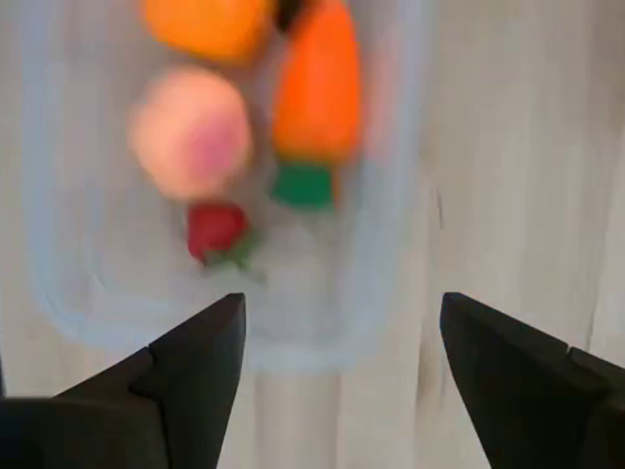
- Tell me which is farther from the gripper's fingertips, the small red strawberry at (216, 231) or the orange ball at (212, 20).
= orange ball
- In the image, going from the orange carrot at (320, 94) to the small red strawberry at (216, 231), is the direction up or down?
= down
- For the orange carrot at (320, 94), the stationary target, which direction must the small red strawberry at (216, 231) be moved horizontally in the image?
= right
